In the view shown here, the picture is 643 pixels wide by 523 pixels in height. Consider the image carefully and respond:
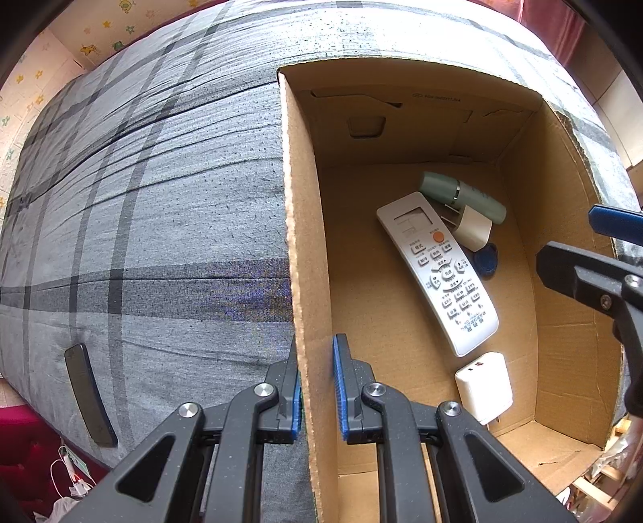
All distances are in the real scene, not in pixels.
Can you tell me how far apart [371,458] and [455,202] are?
0.234 metres

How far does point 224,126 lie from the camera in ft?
0.816

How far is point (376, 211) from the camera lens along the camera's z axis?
0.634 ft

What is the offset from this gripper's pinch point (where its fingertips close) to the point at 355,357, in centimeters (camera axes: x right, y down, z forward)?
(3.0, 2.8, 5.6)

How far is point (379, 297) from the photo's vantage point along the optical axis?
192mm

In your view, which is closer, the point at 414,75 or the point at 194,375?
the point at 414,75

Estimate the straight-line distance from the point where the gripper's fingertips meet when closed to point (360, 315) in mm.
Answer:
69

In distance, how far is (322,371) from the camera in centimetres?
10.1

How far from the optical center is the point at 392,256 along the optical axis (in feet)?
0.644

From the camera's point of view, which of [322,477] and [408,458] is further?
[322,477]

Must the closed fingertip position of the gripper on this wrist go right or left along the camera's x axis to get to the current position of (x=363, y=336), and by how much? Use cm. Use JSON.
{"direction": "right", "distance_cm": 3.7}

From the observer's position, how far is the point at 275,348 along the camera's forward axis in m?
0.197

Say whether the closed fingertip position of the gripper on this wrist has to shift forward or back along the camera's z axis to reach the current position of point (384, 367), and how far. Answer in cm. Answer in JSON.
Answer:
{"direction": "forward", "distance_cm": 5.1}

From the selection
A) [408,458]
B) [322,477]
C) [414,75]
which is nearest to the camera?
[408,458]

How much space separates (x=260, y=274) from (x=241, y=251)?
29 millimetres

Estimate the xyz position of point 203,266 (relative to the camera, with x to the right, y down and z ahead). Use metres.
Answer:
(-0.108, -0.010, 0.218)

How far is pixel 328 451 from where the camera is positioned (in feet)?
0.325

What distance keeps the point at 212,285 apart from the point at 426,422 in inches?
7.97

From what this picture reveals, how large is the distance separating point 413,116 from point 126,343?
0.358m

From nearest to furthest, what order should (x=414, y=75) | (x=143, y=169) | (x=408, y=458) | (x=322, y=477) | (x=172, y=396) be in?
(x=408, y=458) → (x=322, y=477) → (x=414, y=75) → (x=172, y=396) → (x=143, y=169)

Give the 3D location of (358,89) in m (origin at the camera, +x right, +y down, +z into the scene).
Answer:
(0.028, -0.126, 0.129)

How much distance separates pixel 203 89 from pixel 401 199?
1.143ft

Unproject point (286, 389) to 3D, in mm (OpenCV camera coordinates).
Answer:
(-11, 40, 82)

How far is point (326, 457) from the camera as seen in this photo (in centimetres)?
9.3

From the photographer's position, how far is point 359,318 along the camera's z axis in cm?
19.0

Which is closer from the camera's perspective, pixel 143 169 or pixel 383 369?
pixel 383 369

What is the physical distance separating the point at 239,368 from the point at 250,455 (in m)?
0.156
